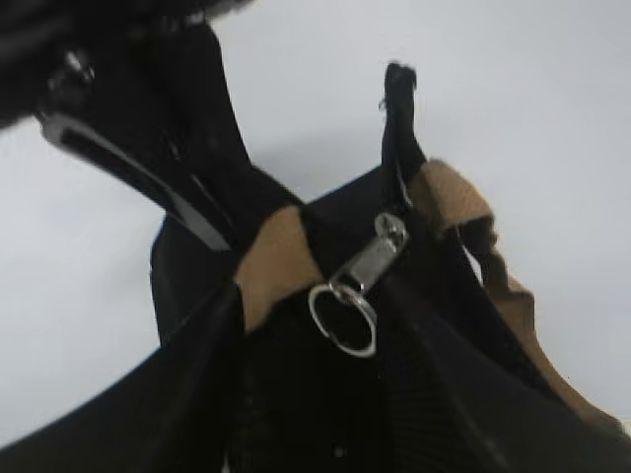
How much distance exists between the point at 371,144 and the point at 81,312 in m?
0.23

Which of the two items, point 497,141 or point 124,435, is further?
point 497,141

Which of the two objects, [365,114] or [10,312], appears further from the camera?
[365,114]

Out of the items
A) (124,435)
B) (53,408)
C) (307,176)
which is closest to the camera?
(124,435)

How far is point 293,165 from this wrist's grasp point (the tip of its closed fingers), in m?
0.24

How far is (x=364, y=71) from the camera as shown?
38.5 cm

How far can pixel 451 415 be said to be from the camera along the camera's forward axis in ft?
0.23

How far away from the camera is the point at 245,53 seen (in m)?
0.39

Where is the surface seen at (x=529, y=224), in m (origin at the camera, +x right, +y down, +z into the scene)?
(0.146, 0.004, 0.335)

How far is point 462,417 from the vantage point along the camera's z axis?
0.07 metres

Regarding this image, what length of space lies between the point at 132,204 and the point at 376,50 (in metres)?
0.22

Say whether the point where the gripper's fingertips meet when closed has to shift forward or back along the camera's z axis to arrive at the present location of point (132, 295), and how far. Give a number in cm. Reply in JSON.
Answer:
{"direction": "forward", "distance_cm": 18.7}

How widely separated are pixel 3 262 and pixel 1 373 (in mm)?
70

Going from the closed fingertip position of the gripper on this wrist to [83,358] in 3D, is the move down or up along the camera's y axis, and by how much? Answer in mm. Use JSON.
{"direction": "down", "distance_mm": 58}

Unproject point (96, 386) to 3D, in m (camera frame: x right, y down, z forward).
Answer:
(-0.129, 0.098, 0.285)

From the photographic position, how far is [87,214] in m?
0.33

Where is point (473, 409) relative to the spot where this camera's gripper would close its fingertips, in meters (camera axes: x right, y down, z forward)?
(0.023, 0.002, -0.052)

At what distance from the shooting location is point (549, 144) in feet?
1.18

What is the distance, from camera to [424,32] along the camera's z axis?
40.3cm

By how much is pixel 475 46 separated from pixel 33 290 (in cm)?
37.0

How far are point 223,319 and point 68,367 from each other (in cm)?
24.1

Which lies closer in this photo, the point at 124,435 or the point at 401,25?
the point at 124,435

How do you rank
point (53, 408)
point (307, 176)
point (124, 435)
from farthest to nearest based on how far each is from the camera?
point (307, 176), point (53, 408), point (124, 435)

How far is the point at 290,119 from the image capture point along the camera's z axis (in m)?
0.37

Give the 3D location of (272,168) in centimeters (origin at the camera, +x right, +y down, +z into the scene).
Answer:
(-3.3, -3.6, 34.9)

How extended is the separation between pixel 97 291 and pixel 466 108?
11.49 inches

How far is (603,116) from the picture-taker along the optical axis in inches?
14.59
